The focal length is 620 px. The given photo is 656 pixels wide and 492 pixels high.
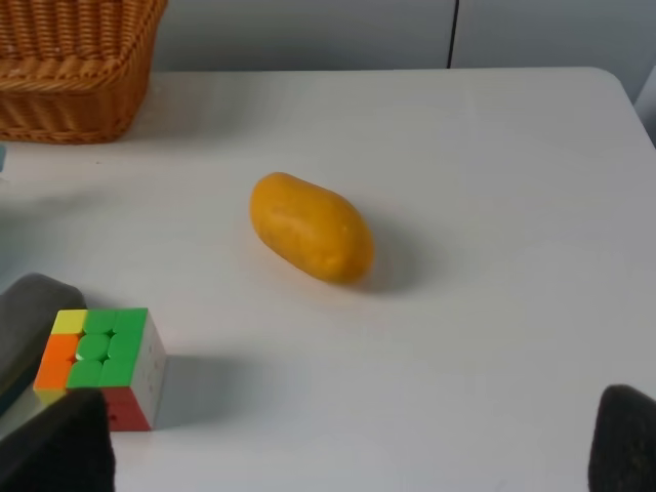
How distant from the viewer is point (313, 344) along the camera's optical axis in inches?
17.13

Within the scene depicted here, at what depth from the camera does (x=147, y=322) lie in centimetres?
38.2

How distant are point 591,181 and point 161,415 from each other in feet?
1.307

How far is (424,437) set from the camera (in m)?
0.393

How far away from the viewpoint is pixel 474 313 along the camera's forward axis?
0.454 metres

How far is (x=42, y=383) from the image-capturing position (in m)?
0.351

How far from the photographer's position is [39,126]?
55.2cm

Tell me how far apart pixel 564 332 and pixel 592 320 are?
0.082 ft

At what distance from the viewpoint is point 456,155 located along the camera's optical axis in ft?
1.860

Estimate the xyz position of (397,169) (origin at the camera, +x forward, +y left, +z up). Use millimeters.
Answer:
(554, -59, 69)

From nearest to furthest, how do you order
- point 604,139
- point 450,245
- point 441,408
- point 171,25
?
point 441,408
point 450,245
point 604,139
point 171,25

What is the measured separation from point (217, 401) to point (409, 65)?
514mm

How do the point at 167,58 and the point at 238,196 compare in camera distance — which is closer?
the point at 238,196

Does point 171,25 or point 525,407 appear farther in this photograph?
point 171,25

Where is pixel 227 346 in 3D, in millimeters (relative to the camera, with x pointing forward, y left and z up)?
(434, 72, -69)

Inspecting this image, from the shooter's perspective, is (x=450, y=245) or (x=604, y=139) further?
(x=604, y=139)

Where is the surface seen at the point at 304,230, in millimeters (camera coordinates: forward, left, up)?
(438, 18, 12)

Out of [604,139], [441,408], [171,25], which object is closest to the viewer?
[441,408]

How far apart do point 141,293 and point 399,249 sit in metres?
0.199

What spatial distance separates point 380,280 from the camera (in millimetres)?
473

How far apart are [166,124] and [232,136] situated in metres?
0.065

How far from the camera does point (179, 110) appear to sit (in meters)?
0.607

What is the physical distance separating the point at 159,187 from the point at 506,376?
32.0cm
